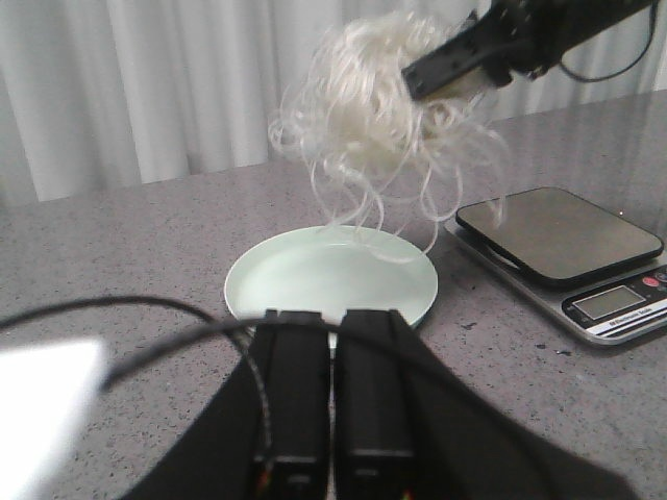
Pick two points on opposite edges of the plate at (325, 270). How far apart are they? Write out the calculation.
Actual size ≈ 18.4 cm
Edges: (230, 271), (437, 277)
Size in pixels = √((437 − 230)² + (277 − 271)²) = 207 px
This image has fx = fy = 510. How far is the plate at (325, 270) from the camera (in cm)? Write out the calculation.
Depth = focal length × actual size ÷ size in pixels = 510 × 18.4 ÷ 207 = 45.3 cm
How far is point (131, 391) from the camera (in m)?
0.367
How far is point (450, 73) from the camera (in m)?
0.303
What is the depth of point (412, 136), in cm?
31.7
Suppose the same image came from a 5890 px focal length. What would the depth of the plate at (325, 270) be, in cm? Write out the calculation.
Depth = focal length × actual size ÷ size in pixels = 5890 × 18.4 ÷ 207 = 523.6 cm
